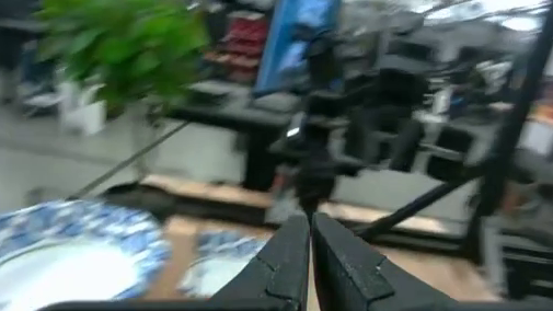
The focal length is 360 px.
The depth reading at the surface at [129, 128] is 159 inches.
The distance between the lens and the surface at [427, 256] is 29 inches.
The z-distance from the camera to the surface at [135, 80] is 18 inches.
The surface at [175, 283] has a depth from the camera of 13 inches.
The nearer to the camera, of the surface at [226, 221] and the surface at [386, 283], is the surface at [386, 283].
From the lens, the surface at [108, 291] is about 12 inches away.
